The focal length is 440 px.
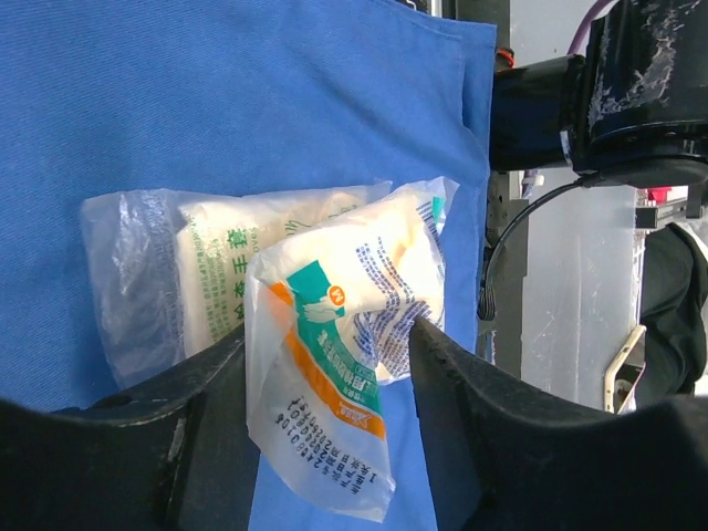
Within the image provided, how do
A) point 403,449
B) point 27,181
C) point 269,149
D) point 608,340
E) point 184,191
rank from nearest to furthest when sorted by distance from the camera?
point 27,181 → point 184,191 → point 269,149 → point 403,449 → point 608,340

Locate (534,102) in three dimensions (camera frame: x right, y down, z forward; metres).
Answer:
(0.109, -0.096, 0.248)

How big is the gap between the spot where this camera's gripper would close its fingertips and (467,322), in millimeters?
154

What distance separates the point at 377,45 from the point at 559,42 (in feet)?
0.872

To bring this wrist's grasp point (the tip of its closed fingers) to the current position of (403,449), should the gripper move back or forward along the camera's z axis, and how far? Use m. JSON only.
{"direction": "forward", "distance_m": 0.095}

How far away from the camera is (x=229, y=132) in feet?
0.499

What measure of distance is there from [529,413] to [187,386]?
0.061 meters

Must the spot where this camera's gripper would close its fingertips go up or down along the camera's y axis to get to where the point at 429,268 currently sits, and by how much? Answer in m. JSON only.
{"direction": "up", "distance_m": 0.019}

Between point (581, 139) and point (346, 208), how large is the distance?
14.3 cm

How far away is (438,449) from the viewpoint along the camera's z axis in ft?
0.324

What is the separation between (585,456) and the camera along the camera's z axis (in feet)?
0.145

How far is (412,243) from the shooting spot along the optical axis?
5.67 inches

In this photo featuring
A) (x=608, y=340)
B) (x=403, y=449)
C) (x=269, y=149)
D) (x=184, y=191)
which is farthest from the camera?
(x=608, y=340)

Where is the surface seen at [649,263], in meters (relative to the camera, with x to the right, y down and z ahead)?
(0.530, -0.008, 0.748)

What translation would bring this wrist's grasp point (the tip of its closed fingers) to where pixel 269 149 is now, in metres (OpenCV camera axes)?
(-0.027, -0.064, 0.016)

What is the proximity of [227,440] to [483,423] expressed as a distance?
0.053 metres

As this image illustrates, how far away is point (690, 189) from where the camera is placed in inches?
30.34

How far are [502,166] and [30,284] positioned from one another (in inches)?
10.30

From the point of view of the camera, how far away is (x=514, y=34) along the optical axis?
32.1 centimetres

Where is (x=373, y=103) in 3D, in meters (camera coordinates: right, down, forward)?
(0.013, -0.076, 0.200)

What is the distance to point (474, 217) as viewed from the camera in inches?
10.52

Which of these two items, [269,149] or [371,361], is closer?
[371,361]

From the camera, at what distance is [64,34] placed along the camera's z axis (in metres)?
0.115

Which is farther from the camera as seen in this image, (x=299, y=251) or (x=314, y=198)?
(x=314, y=198)

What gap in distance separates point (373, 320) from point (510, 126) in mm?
185

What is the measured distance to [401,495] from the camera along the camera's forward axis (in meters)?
0.247
